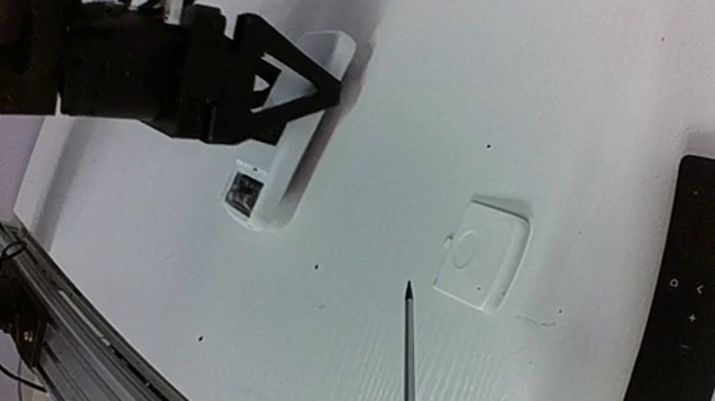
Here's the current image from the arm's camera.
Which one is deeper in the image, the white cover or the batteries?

batteries

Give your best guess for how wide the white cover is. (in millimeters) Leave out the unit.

38

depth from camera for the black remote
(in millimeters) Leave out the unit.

181

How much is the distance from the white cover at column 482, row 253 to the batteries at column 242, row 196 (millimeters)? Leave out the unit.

158

